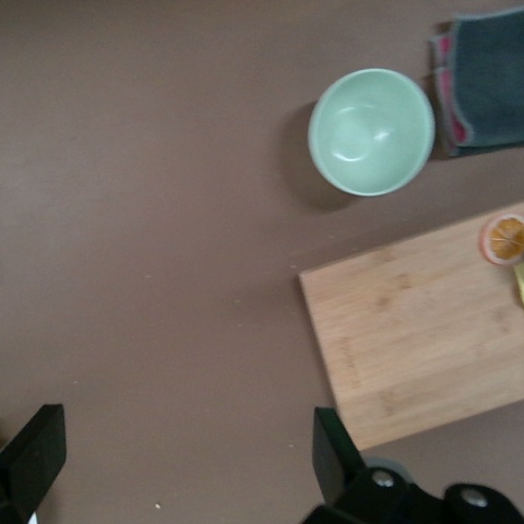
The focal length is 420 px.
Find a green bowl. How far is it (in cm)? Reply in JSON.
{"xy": [371, 131], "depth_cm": 44.7}
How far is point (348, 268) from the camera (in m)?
0.48
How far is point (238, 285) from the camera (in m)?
0.49
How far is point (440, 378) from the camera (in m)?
0.50
